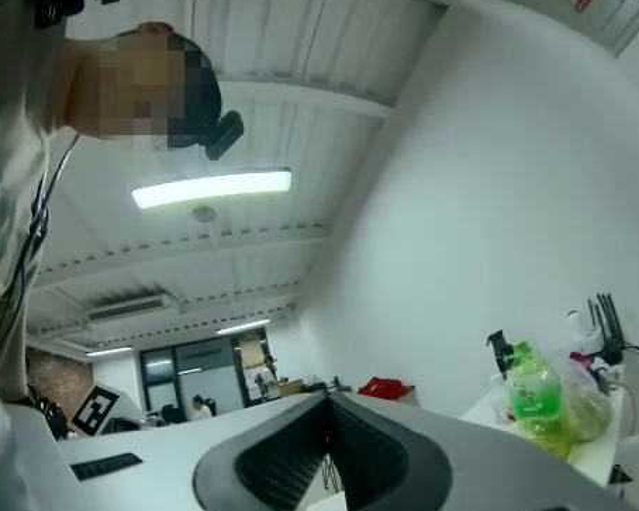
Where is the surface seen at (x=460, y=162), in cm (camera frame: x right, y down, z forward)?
(81.1, -56.7, 107.8)

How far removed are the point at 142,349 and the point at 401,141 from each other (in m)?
6.317

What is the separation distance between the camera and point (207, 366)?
4.156m

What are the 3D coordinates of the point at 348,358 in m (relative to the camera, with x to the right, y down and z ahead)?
(0.406, 1.440, 2.745)

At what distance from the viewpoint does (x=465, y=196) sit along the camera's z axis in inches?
42.87

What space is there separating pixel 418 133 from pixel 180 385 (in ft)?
19.407

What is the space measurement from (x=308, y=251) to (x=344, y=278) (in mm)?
983

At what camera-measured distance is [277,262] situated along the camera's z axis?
3.444m

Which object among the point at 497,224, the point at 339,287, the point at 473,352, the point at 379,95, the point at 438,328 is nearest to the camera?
the point at 497,224

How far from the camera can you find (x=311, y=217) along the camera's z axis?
8.958 ft

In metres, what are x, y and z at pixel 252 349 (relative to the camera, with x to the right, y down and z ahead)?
(-1.544, 2.112, 4.416)

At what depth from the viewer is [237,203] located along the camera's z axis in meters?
2.161

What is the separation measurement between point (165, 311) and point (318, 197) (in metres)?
2.979

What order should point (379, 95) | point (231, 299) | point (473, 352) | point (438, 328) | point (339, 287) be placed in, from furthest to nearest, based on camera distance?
point (231, 299), point (339, 287), point (379, 95), point (438, 328), point (473, 352)

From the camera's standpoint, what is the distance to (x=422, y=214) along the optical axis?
141.4 cm

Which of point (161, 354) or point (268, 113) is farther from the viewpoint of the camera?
point (161, 354)

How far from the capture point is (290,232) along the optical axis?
2.766 metres

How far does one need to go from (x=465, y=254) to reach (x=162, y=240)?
9.540 feet

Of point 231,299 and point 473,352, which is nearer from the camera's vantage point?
point 473,352

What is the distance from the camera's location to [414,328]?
156.5 cm

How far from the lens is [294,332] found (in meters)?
4.880

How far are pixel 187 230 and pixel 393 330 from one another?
2428 mm

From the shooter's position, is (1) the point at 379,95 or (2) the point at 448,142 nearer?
(2) the point at 448,142
